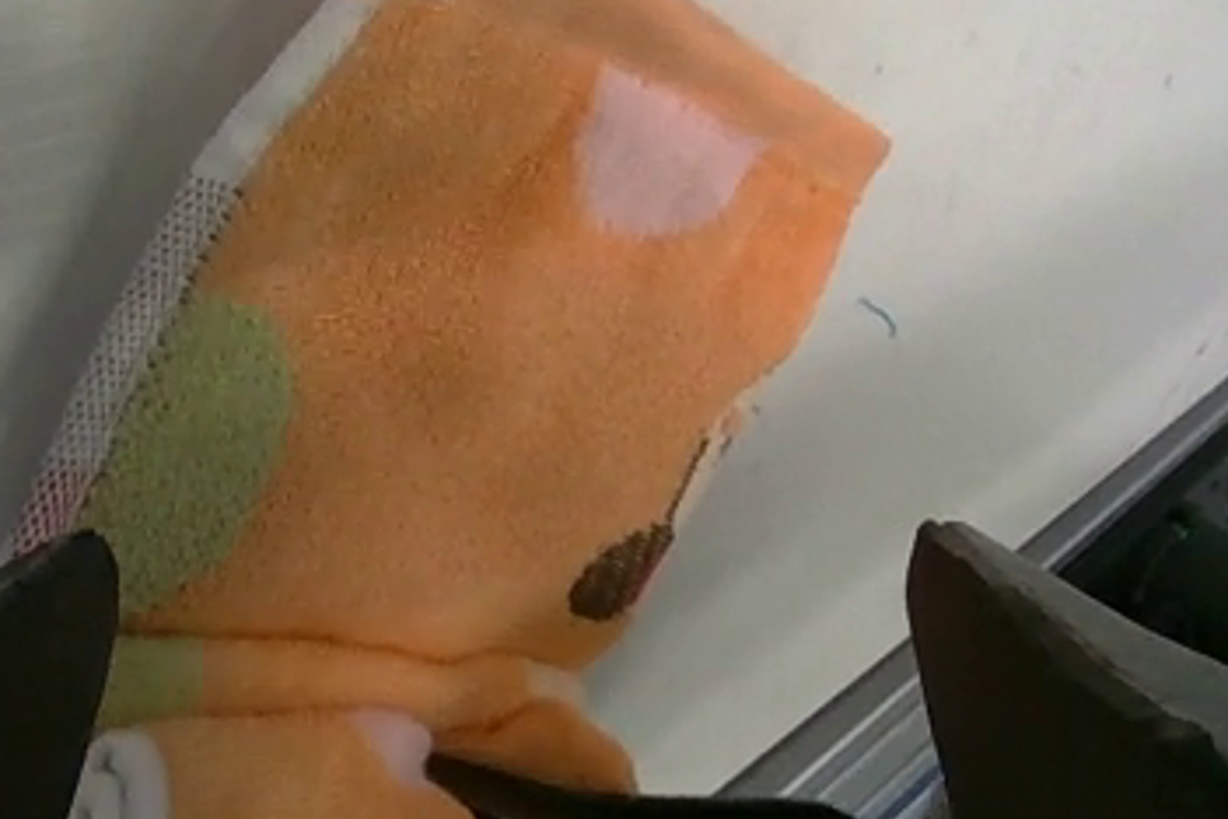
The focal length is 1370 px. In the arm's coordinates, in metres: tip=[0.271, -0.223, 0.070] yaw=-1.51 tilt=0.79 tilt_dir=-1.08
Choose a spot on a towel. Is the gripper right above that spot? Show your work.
Towel: pixel (453, 320)
Going straight down, the gripper lands at: (284, 369)
Gap right in the picture ≈ 0.026 m
Gap up in the picture ≈ -0.002 m
Picture right, in the arm's axes = (cos(yaw), sin(yaw)) = (cos(-1.51), sin(-1.51)) = (0.061, -0.998)
Picture up, in the arm's axes = (-sin(yaw), cos(yaw)) = (0.998, 0.061)
Move = gap right × picture right + gap up × picture up = 0.026 × (0.061, -0.998) + (-0.002) × (0.998, 0.061) = (0.000, -0.026) m
New position = tip + move = (0.271, -0.223) + (0.000, -0.026) = (0.271, -0.249) m
Length of the move = √(0.000² + (-0.026)²) = 0.026 m
Lined up (within 0.02 m)? 0.026 ≥ 0.02, so no
